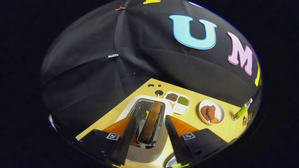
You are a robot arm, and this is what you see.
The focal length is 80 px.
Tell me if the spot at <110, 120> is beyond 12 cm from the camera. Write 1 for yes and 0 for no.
1
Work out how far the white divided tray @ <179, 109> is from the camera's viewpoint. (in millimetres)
336 mm
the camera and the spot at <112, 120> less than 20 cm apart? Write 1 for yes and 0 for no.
0
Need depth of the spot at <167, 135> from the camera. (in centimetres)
11.5 cm
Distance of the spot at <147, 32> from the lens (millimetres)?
425 mm
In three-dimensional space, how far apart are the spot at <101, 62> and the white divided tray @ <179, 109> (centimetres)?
67.1 cm
